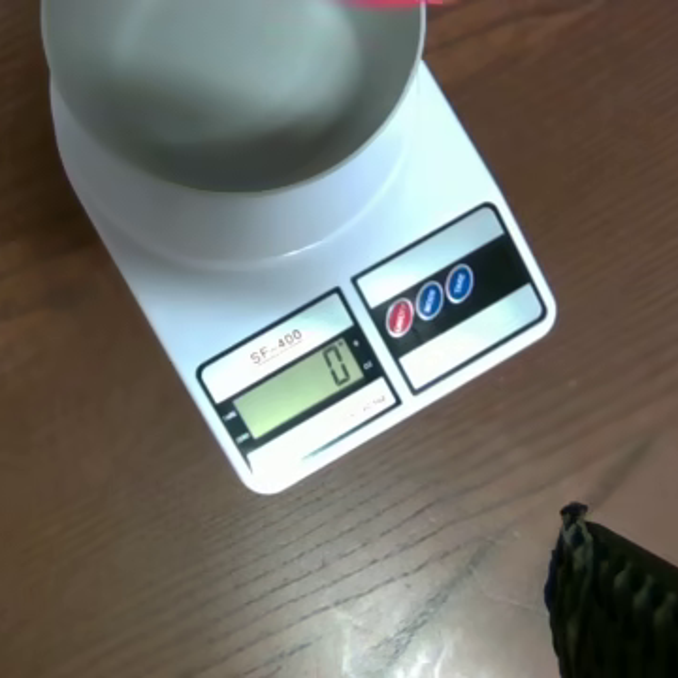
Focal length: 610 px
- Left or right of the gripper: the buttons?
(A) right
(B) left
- A
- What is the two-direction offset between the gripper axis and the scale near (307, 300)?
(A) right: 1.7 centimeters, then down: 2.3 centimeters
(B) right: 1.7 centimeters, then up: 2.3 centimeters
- A
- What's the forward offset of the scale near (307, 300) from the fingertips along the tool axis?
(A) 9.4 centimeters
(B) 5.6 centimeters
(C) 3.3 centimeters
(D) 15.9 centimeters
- D
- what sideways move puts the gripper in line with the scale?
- right: 1.7 centimeters
